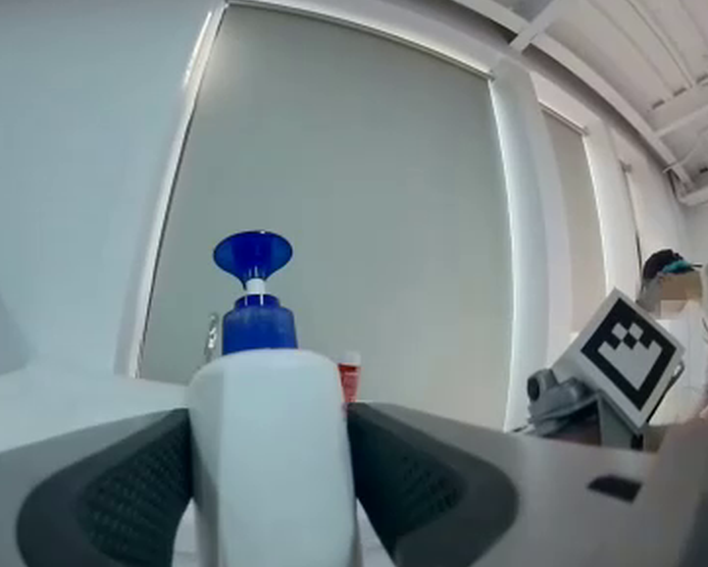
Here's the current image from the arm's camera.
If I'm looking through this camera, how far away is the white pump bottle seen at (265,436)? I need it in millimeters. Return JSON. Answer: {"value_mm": 78}
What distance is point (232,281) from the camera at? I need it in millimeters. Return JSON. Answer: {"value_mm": 901}
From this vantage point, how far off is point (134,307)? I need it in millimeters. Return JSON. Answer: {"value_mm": 706}
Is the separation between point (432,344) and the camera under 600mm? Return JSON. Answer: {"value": false}
